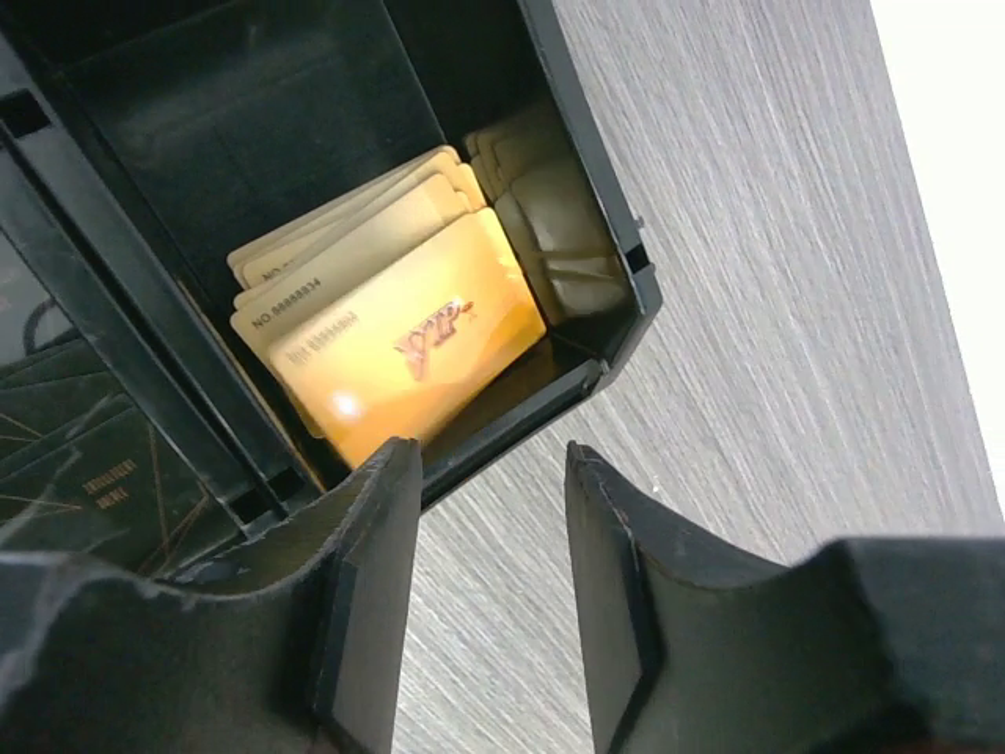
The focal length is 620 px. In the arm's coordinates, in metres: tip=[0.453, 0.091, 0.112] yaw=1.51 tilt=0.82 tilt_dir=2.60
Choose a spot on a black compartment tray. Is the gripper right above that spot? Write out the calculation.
Black compartment tray: at (605, 189)
Going straight down, the gripper lands at: (397, 399)
Offset right in the picture ≈ 0.043 m
Offset up in the picture ≈ 0.067 m
Picture right, in the arm's axes = (cos(yaw), sin(yaw)) = (cos(1.51), sin(1.51)) = (0.061, 0.998)
Picture up, in the arm's axes = (-sin(yaw), cos(yaw)) = (-0.998, 0.061)
Move = offset right · picture right + offset up · picture up = 0.043 · (0.061, 0.998) + 0.067 · (-0.998, 0.061) = (-0.064, 0.047) m
New position = tip + move = (0.453, 0.091) + (-0.064, 0.047) = (0.389, 0.138) m
Distance to move = √((-0.064)² + 0.047²) = 0.079 m
Lined up (within 0.02 m)? 0.079 ≥ 0.02, so no
